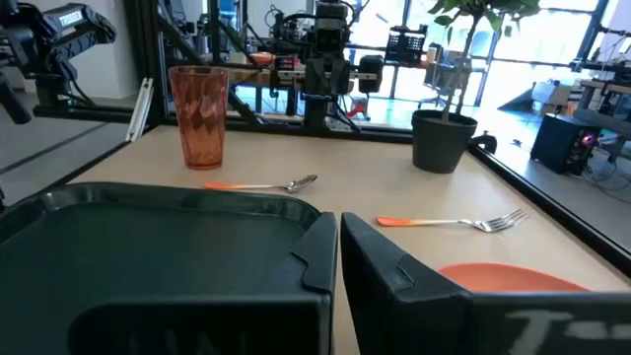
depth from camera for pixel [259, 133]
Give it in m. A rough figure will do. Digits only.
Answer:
0.75
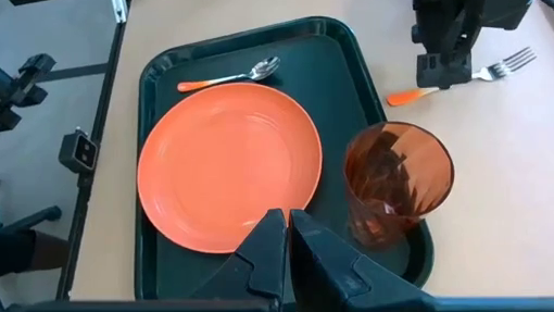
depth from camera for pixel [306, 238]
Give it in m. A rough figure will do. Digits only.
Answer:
0.08
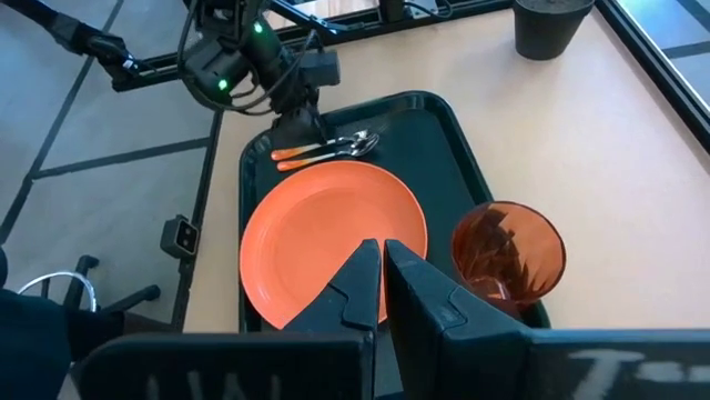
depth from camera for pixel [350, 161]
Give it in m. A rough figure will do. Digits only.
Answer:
0.54
